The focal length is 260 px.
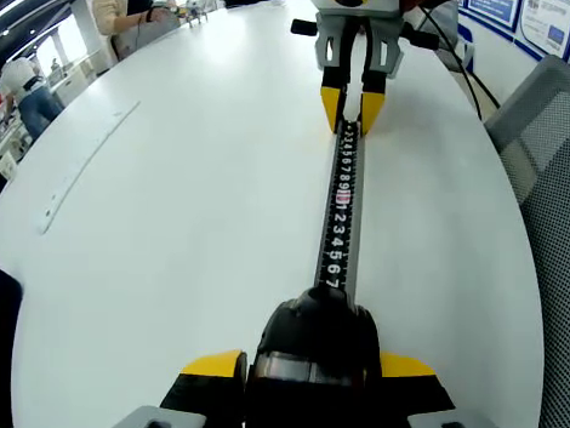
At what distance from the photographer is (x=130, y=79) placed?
0.557 meters

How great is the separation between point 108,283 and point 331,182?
221mm

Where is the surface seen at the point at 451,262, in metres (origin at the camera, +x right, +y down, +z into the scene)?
(0.123, 0.034, 0.159)

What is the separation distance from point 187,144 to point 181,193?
8.1cm

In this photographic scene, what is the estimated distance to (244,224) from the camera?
0.204 metres

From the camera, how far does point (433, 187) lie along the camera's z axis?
20.3 cm

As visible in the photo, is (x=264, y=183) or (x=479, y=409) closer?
(x=479, y=409)

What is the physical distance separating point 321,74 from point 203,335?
1.231 ft

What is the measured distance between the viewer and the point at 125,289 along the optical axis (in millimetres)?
183

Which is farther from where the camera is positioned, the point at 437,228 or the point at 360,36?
the point at 360,36

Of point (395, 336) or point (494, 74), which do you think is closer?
point (395, 336)

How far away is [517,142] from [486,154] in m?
0.068

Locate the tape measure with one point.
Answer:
(312, 415)

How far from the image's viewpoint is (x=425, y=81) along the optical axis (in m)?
0.330

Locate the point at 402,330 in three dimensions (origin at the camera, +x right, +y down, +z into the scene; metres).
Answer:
(0.073, 0.073, 0.138)

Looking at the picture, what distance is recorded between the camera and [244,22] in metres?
0.747

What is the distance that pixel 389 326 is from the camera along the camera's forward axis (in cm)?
14.2

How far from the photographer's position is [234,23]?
2.502ft
